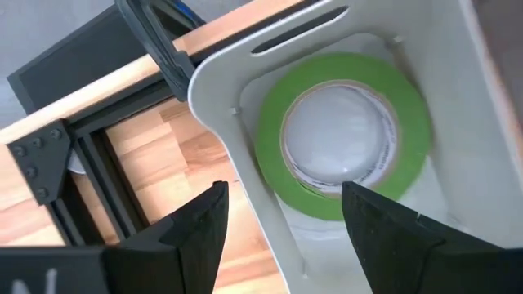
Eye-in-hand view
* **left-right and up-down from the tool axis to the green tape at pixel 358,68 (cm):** 5 to the right, 5 up
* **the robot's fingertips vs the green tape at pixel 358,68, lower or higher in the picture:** lower
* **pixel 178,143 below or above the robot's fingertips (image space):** above
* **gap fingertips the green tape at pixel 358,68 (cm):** 11
